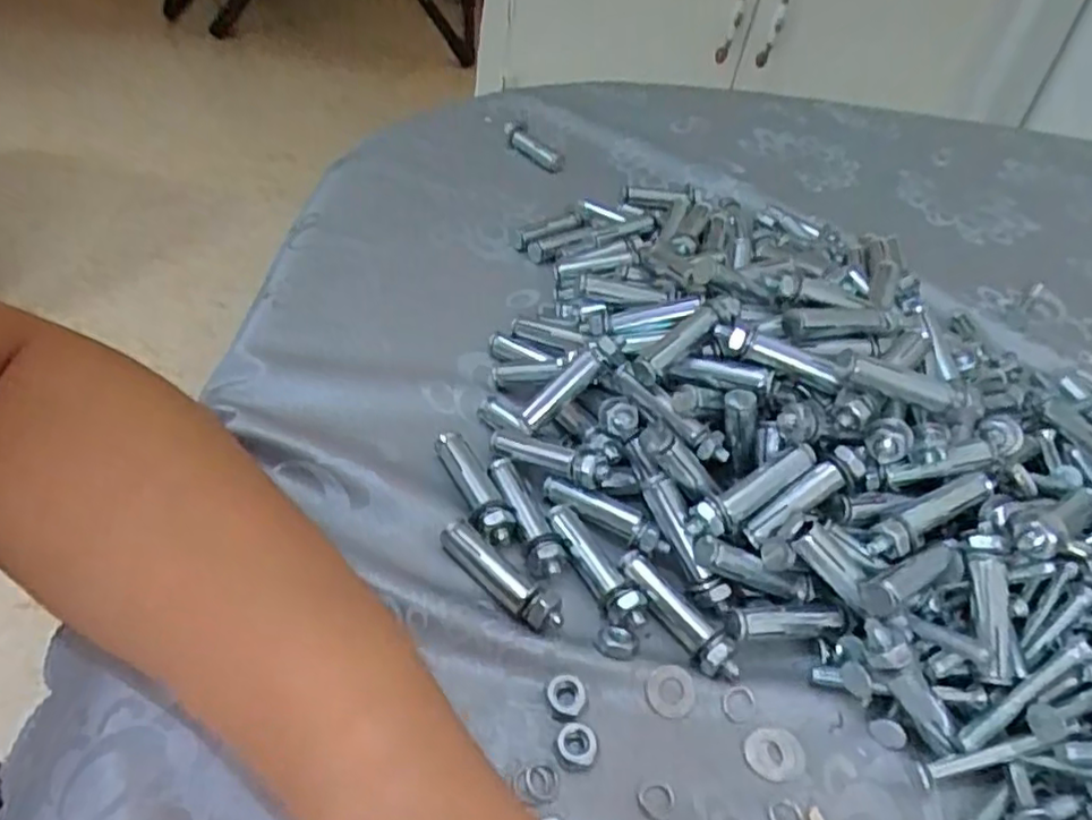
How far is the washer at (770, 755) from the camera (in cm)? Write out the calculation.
Endpoints: (743, 754), (804, 754)
Actual span ≈ 2.0 cm
Span in the image = 804 - 743 = 61 px
Focal length ≈ 760 px
Distance = focal length * actual span / span in the image = 760 * 2.0 / 61 = 24.9 cm
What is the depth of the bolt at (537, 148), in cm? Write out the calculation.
Endpoints: (504, 126), (562, 169)
Actual span ≈ 4.8 cm
Span in the image = sqrt((562 - 504)^2 + (169 - 126)^2) = 72 px
Distance = focal length * actual span / span in the image = 760 * 4.8 / 72 = 50.7 cm
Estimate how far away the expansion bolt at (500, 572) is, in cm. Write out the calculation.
Endpoints: (442, 530), (559, 627)
Actual span ≈ 5.5 cm
Span in the image = sqrt((559 - 442)^2 + (627 - 530)^2) = 152 px
Distance = focal length * actual span / span in the image = 760 * 5.5 / 152 = 27.5 cm
